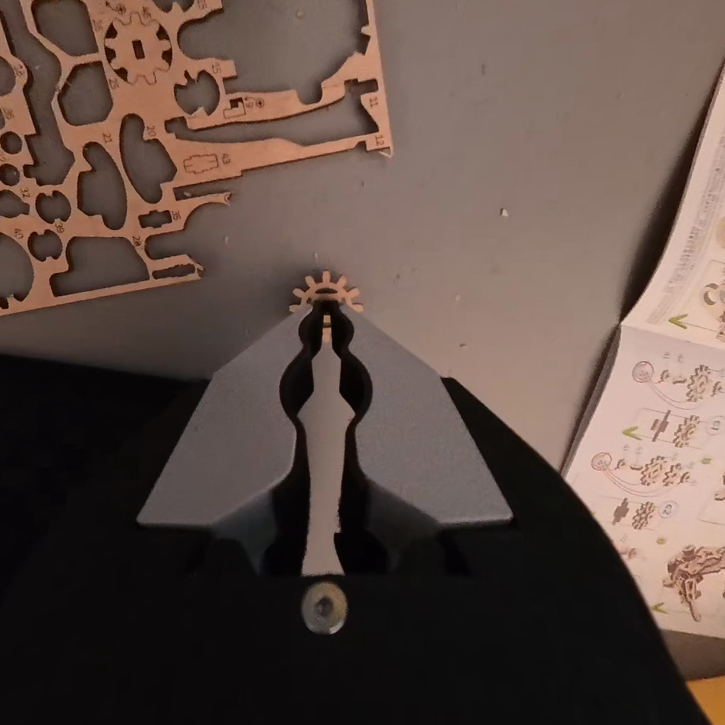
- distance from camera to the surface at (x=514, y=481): 75 mm.
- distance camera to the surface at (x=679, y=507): 216 mm.
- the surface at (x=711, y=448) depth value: 206 mm.
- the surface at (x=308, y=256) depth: 157 mm.
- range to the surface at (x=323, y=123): 143 mm.
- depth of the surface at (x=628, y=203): 170 mm.
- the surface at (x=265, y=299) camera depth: 159 mm.
